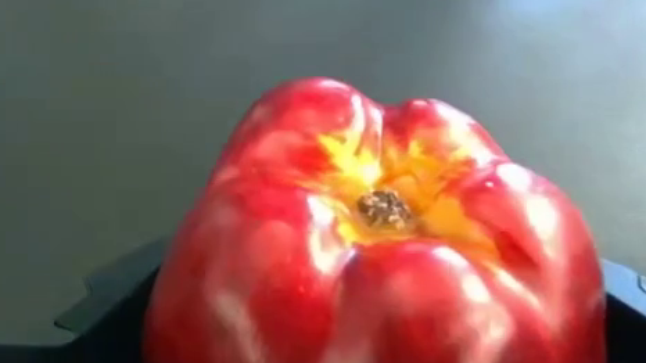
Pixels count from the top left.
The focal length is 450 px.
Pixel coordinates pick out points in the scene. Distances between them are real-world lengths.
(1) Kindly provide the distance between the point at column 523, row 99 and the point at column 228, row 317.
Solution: 6 in
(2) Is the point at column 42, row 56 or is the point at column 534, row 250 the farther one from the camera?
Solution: the point at column 42, row 56
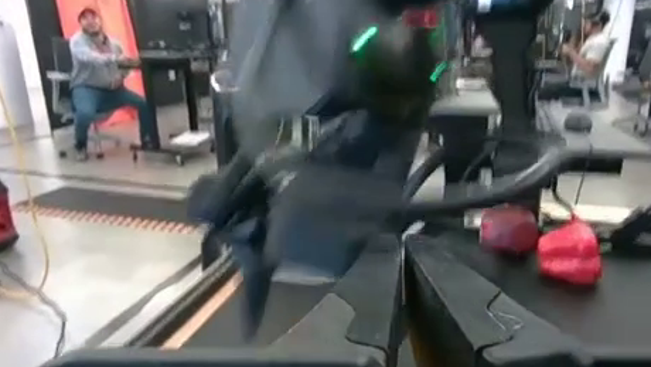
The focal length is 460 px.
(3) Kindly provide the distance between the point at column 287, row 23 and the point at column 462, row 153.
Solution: 37 in
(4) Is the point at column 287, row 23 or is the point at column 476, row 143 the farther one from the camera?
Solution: the point at column 476, row 143
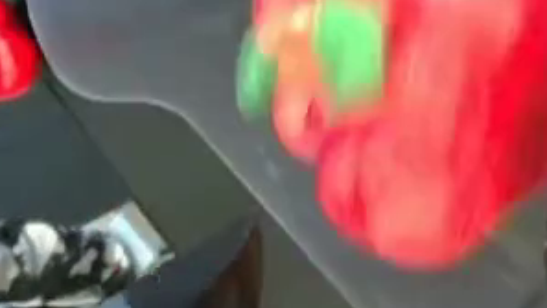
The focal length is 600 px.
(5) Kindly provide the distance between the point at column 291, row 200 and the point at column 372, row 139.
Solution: 4 in
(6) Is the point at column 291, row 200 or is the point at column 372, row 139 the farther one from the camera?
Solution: the point at column 291, row 200
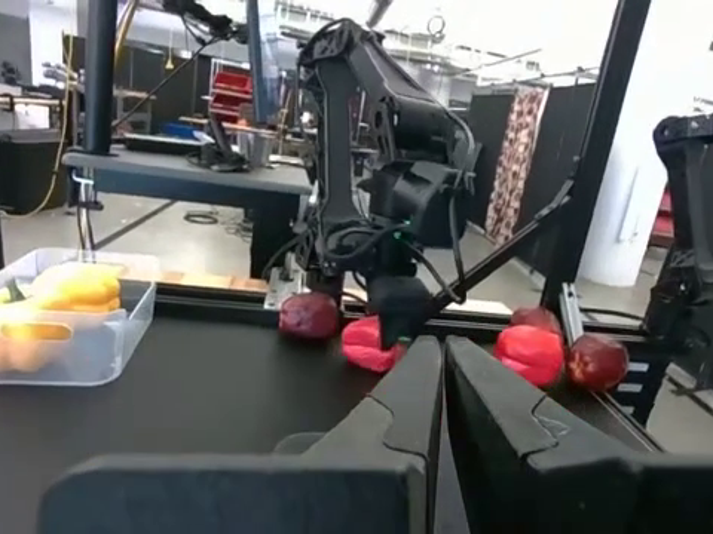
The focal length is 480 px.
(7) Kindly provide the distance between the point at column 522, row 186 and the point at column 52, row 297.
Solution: 189 in
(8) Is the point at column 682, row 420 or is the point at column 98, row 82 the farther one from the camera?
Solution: the point at column 682, row 420
